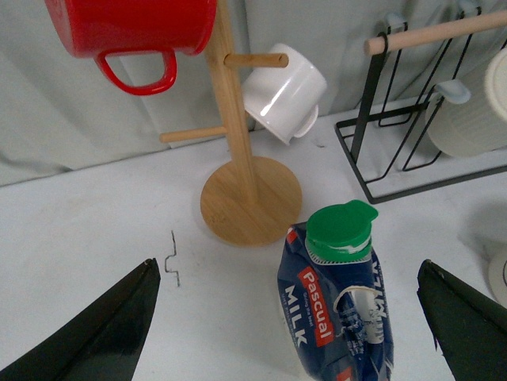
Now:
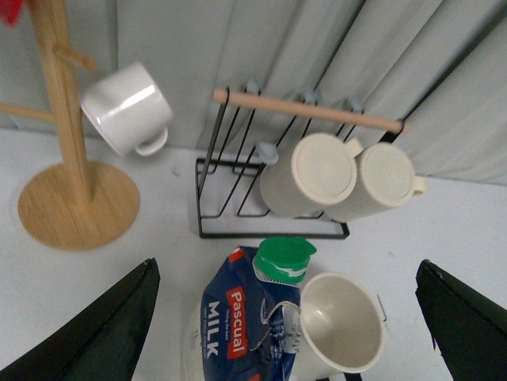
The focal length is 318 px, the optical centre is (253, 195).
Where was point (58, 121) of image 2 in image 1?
[230, 129]
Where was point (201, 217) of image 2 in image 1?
[365, 182]
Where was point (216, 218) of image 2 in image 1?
[380, 179]
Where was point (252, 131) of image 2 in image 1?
[396, 73]
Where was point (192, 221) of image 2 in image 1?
[355, 189]
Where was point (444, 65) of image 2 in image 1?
out of view
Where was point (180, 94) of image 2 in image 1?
[314, 62]
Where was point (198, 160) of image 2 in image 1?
[339, 124]
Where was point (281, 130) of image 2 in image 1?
[430, 60]
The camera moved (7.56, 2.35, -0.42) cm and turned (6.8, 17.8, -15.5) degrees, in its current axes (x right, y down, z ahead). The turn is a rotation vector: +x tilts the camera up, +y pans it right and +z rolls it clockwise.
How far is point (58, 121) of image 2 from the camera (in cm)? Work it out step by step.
Match in image 1: (230, 129)
Lens distortion: small
Without the rotation = (230, 129) rotated by (-6.8, -17.8, 15.5) degrees = (143, 147)
Disparity in x = 143 - 58 = 85 px
Pixels from centre = 143 - 253 = -110 px
Depth = (focal length · move right - pixels from centre · move ahead) / disparity = (318 · 7.56 - (-110) · (-0.42)) / 85 = (2404.08 - 46.2) / 85 = 2357.88 / 85 = 27.7 cm
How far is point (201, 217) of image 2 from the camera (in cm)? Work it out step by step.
Match in image 1: (365, 182)
Lens distortion: small
Without the rotation = (365, 182) rotated by (-6.8, -17.8, 15.5) degrees = (258, 235)
Disparity in x = 258 - 201 = 57 px
Pixels from centre = 258 - 253 = 5 px
Depth = (focal length · move right - pixels from centre · move ahead) / disparity = (318 · 7.56 - 5 · (-0.42)) / 57 = (2404.08 - (-2.1)) / 57 = 2406.18 / 57 = 42.2 cm
